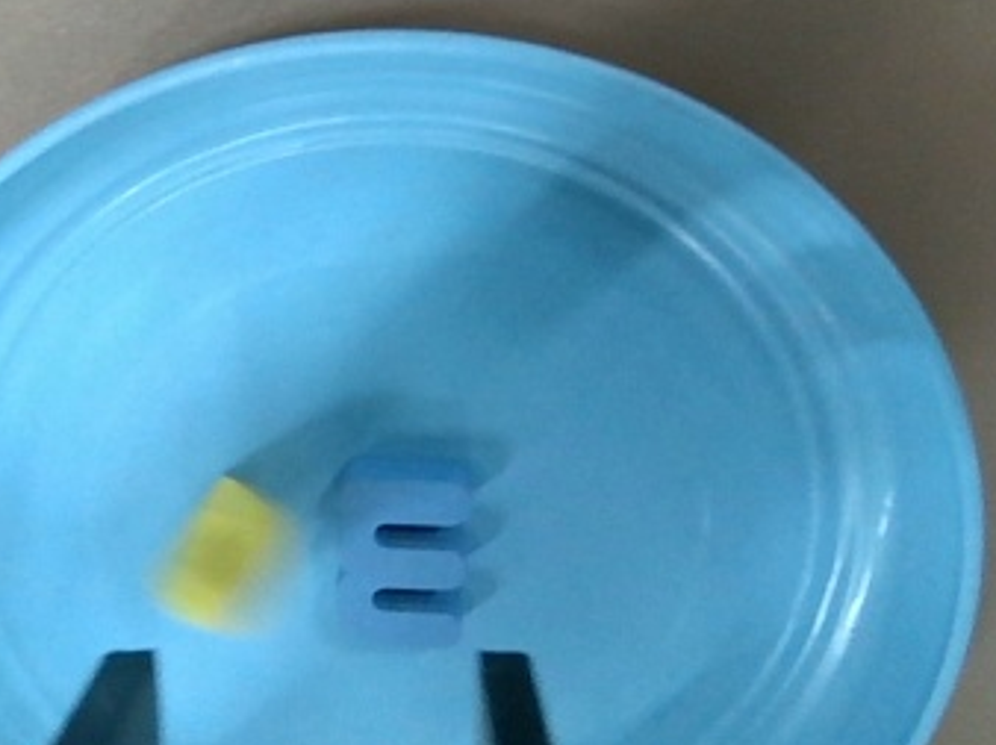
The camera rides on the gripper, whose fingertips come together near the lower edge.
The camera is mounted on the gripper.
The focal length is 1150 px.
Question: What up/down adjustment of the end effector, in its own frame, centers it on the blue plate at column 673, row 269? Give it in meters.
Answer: 0.062 up

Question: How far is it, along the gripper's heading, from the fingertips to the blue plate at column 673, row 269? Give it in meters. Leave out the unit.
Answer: 0.029

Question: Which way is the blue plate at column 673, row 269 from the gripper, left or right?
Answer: right

